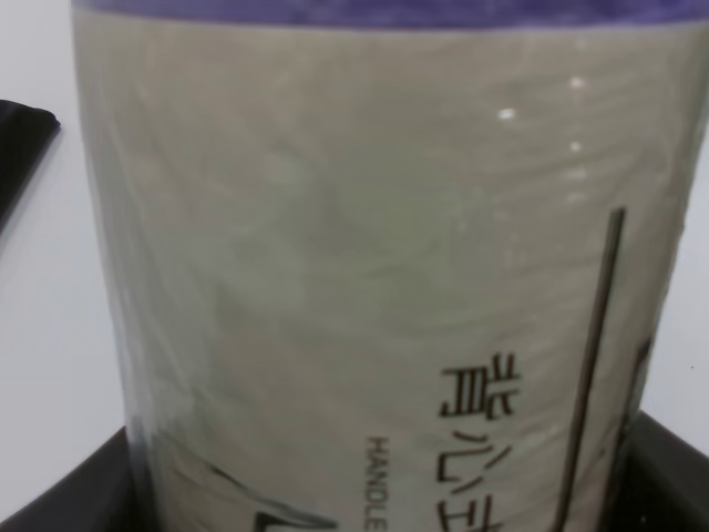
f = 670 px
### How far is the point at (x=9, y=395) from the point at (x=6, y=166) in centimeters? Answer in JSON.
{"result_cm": 13.2}

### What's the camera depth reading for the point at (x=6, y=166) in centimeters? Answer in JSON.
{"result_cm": 39.1}

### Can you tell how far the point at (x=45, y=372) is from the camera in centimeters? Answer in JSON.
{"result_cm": 39.6}

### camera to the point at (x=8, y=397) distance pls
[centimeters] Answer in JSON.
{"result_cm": 39.7}

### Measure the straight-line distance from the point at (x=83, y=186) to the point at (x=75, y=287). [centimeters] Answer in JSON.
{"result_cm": 6.2}

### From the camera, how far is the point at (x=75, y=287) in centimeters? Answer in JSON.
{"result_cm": 40.2}

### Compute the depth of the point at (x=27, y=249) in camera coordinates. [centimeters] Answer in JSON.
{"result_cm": 41.4}

